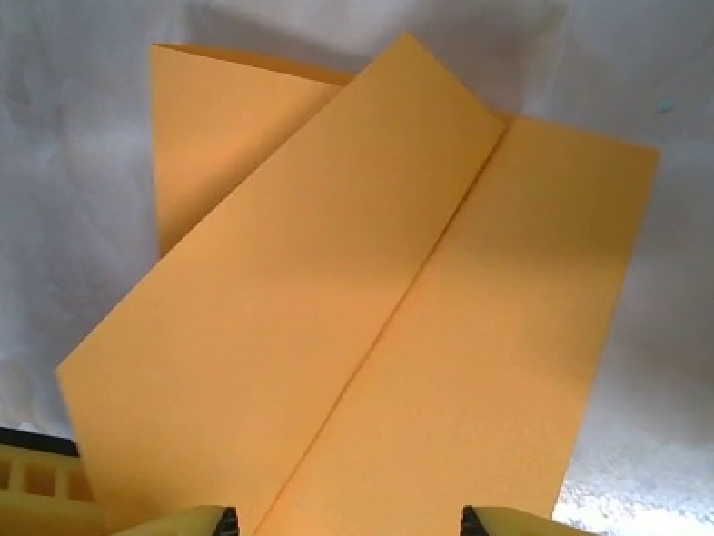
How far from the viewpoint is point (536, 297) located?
0.376 feet

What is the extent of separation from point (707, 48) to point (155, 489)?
13.1 cm

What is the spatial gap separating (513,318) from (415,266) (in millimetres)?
19

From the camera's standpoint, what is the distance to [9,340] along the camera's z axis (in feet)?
0.794

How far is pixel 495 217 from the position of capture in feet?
0.380

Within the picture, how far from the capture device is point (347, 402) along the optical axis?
0.144 meters

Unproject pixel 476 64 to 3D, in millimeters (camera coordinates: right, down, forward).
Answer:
(19, -32, 113)

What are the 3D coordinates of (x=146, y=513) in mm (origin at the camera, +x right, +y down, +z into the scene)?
(-46, 53, 154)

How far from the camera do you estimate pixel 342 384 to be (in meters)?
0.141

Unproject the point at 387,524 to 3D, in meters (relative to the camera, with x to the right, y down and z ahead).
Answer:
(0.006, 0.052, 0.145)

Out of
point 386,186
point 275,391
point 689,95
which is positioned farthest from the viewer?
point 275,391

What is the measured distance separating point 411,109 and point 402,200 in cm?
1.5

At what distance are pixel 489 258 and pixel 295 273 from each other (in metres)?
0.036

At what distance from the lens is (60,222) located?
7.98 inches

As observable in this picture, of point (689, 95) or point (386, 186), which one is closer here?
point (689, 95)

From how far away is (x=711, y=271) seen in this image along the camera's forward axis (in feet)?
0.320

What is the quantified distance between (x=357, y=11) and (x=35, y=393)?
0.590 ft

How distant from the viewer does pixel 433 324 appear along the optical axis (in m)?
0.128

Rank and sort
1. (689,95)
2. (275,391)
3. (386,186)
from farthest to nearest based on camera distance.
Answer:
1. (275,391)
2. (386,186)
3. (689,95)

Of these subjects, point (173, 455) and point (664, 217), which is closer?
point (664, 217)

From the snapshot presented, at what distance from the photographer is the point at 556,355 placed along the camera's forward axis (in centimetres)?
11.5

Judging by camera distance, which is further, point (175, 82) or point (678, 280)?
point (175, 82)

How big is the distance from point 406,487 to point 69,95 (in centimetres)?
13.1
